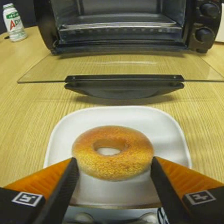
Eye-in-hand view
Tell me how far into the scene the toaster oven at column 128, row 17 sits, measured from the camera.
~0.373 metres
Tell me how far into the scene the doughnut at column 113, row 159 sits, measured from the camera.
~0.144 metres
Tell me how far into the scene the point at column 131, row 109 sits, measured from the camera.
~0.207 metres
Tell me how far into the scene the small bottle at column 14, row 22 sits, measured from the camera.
~0.468 metres
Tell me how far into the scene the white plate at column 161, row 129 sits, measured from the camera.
~0.189 metres
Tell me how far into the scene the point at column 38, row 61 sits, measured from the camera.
~0.362 metres
